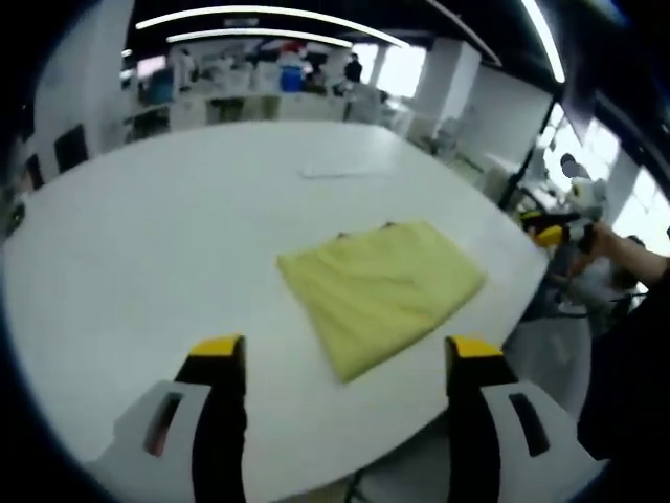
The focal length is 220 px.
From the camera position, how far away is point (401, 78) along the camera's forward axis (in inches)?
154.31

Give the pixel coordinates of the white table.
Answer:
(125, 231)

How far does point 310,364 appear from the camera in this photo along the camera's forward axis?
9.55 inches

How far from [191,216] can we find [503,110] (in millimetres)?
5195

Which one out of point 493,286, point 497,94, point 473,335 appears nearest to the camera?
point 473,335

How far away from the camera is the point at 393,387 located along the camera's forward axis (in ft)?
0.781

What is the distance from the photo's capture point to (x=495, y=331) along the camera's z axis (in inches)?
12.88

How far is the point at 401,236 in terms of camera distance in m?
0.450

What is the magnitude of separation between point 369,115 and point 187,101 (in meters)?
1.905

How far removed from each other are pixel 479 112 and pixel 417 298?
5.055m

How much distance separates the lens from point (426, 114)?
3.670 meters

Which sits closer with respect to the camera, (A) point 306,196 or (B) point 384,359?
(B) point 384,359

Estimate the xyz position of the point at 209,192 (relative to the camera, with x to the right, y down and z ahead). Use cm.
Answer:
(-30.5, -12.4, 43.5)

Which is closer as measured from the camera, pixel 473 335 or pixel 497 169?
pixel 473 335

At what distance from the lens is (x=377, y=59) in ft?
13.521

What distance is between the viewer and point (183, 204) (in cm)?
38.7

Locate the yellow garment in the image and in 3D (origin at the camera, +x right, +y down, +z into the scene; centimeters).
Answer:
(377, 288), at (5.4, 6.6, 34.3)

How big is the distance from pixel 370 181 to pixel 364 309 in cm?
42.1

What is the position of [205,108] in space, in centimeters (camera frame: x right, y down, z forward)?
(-132.7, -132.8, 154.1)
